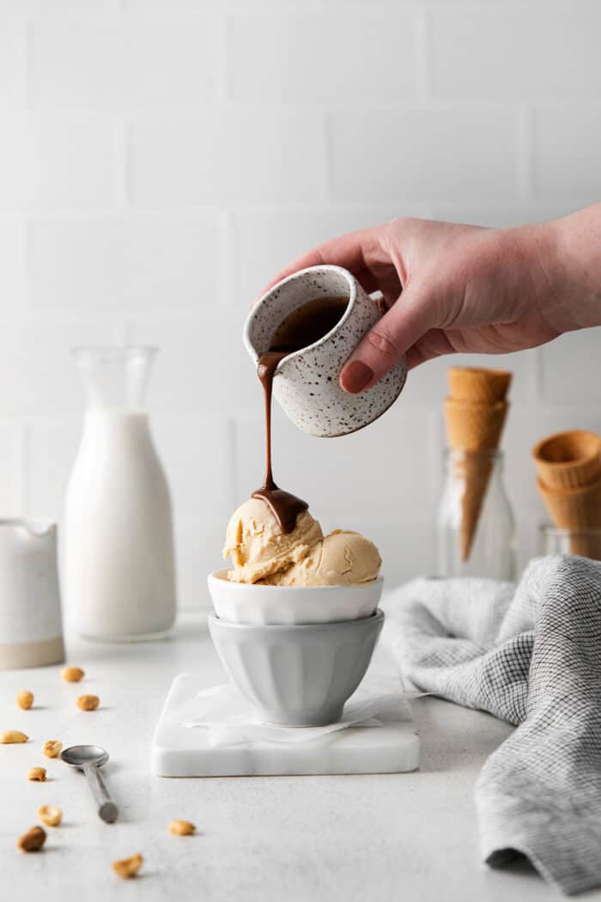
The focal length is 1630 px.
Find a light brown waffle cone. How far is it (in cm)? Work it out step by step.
Pixel: (477, 466)
Edge pixels: (467, 558), (476, 403)
Apparent span = sqrt((476 - 467)^2 + (558 - 403)^2) = 155 px
True span ≈ 12.2 cm
Depth = focal length * true span / apparent span = 1630 * 12.2 / 155 = 128.3 cm
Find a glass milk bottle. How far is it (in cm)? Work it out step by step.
Pixel: (117, 507)
Edge pixels: (114, 350), (123, 639)
Apparent span = sqrt((123 - 114)^2 + (639 - 350)^2) = 289 px
True span ≈ 21.4 cm
Depth = focal length * true span / apparent span = 1630 * 21.4 / 289 = 120.7 cm
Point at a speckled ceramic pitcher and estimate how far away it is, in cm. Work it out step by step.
Pixel: (322, 356)
Edge pixels: (294, 273), (349, 432)
Apparent span = sqrt((349 - 294)^2 + (432 - 273)^2) = 168 px
True span ≈ 9.9 cm
Depth = focal length * true span / apparent span = 1630 * 9.9 / 168 = 96.1 cm
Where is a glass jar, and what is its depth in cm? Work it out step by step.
Pixel: (475, 518)
Edge pixels: (470, 451), (478, 575)
Apparent span = sqrt((478 - 470)^2 + (575 - 451)^2) = 124 px
True span ≈ 9.8 cm
Depth = focal length * true span / apparent span = 1630 * 9.8 / 124 = 128.8 cm
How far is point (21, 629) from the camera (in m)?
1.121
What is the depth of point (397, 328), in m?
0.959
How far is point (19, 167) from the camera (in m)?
1.326
